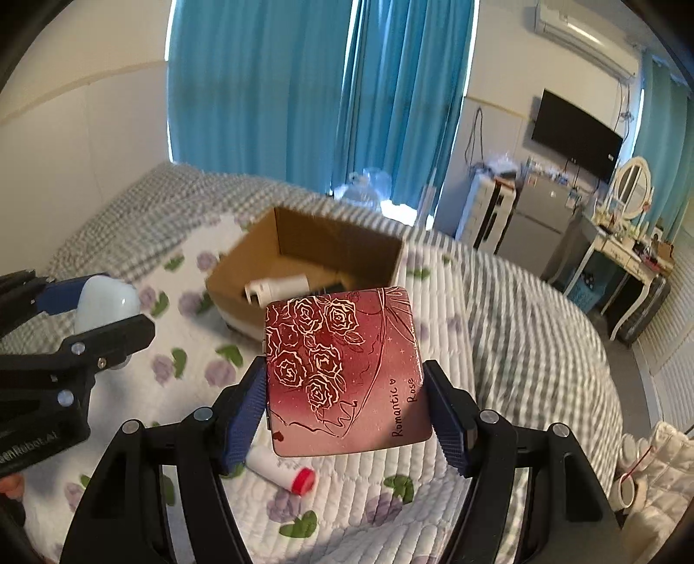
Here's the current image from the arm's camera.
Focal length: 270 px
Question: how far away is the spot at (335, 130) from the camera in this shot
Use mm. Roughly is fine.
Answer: about 1937mm

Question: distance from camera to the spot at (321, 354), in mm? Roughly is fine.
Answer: about 108mm

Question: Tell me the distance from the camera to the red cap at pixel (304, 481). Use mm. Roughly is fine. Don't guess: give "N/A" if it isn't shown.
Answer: about 230mm

